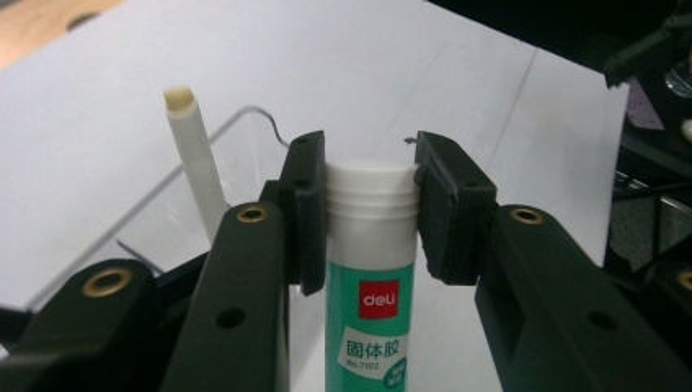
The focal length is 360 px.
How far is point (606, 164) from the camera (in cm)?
33.1
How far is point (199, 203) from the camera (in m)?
0.158
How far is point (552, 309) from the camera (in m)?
0.055
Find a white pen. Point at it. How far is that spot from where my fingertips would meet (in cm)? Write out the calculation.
Where the fingertips would meet: at (361, 180), depth ≈ 10.8 cm
White pen: at (183, 113), depth ≈ 13.6 cm
Forward = object depth − fingertip depth = 13.6 − 10.8 = 2.8 cm
Right of the fingertips ≈ -6.8 cm
Down from the fingertips ≈ -2.7 cm
Total distance = √(forward² + right² + down²) = √(2.8² + (-6.8)² + (-2.7)²) = 7.8 cm
